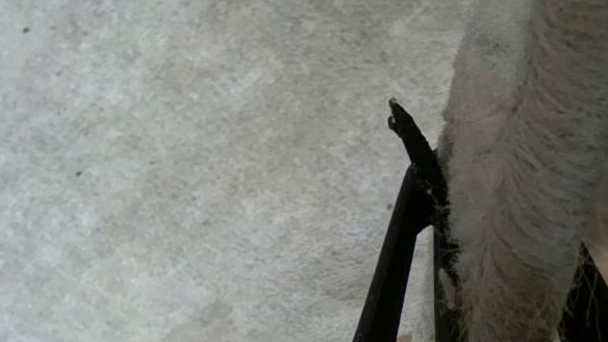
> How far do you reckon pixel x=211, y=133 is from pixel x=332, y=112?
A. 4.4 inches B. 2.5 inches
B. 2.5 inches
> Work out how far pixel x=211, y=133 is from the camera's viewpoint.
A. 14.0 inches B. 6.5 inches C. 3.0 inches D. 29.9 inches
A. 14.0 inches
> I want to know how far pixel x=6, y=262 is from pixel x=390, y=148.
A. 22.7 inches B. 10.8 inches
B. 10.8 inches
> Report the depth value at pixel x=6, y=262.
A. 28.2 inches B. 12.3 inches C. 18.6 inches
C. 18.6 inches
